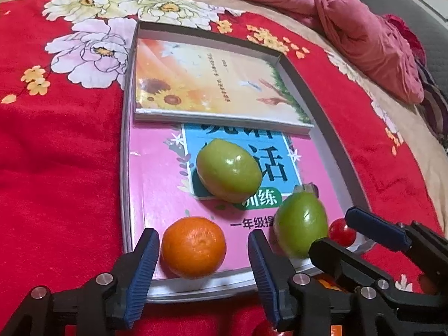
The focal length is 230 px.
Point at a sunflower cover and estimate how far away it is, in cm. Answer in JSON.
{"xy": [210, 86], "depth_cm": 23.8}
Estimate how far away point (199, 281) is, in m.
0.143
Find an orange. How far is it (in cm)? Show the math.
Location: (193, 247)
Opposite edges: (193, 216), (193, 279)
Size in pixels = 279 - 216 = 63 px
Actual size ≈ 3.7 cm
Distance from the camera = focal length · actual size / size in pixels = 230 · 3.7 / 63 = 13.5 cm
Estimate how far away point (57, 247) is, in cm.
12.5
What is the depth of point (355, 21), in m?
0.446
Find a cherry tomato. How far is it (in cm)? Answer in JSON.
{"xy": [342, 231], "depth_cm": 17.9}
